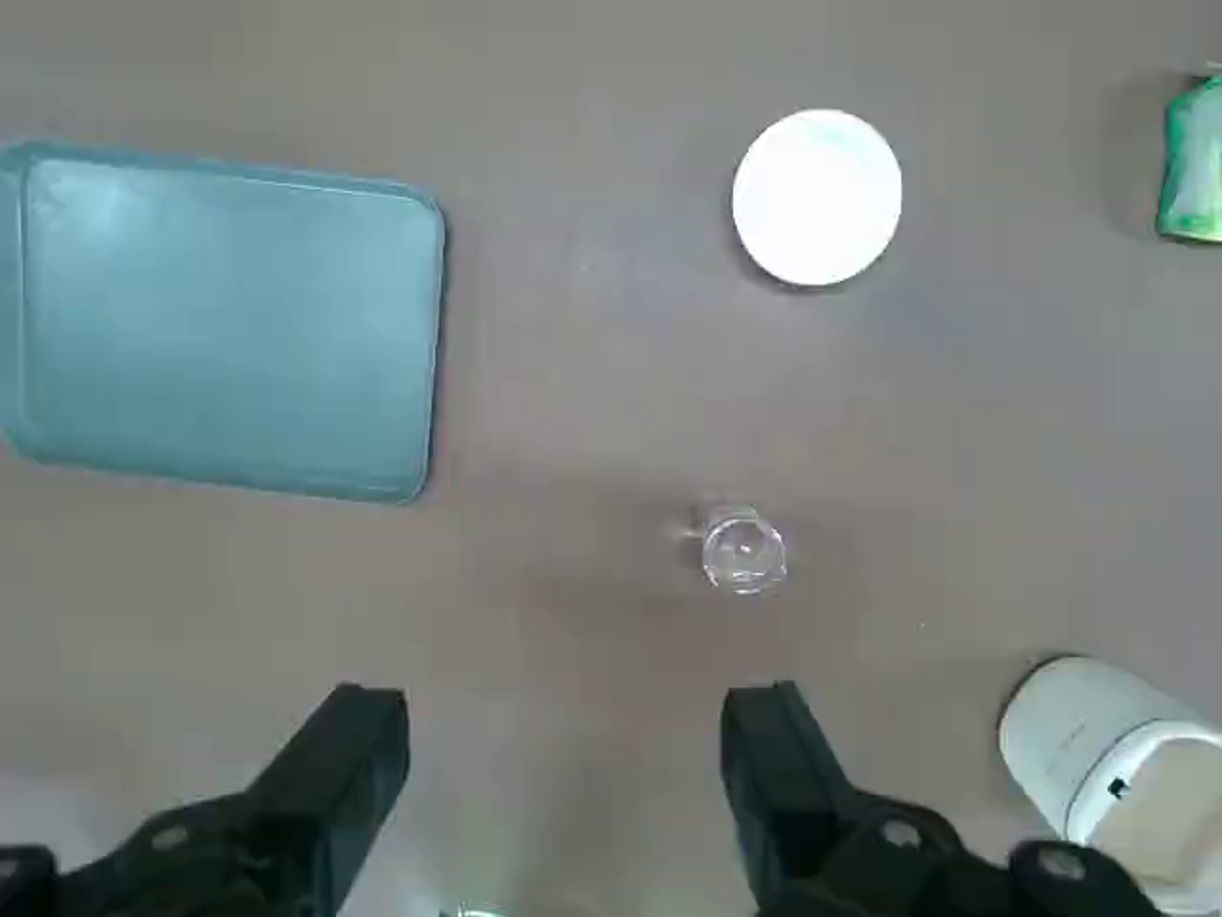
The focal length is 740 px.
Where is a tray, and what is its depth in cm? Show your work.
Location: (231, 316)
Endpoints: (195, 481), (231, 162)
Apparent span = sqrt((231 - 195)^2 + (481 - 162)^2) = 321 px
Real span ≈ 25.6 cm
Distance = focal length * real span / apparent span = 740 * 25.6 / 321 = 59.0 cm
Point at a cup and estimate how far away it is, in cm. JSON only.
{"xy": [743, 551], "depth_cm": 61.1}
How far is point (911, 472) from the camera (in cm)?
59.7
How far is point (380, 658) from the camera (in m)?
0.635
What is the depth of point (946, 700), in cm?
63.0
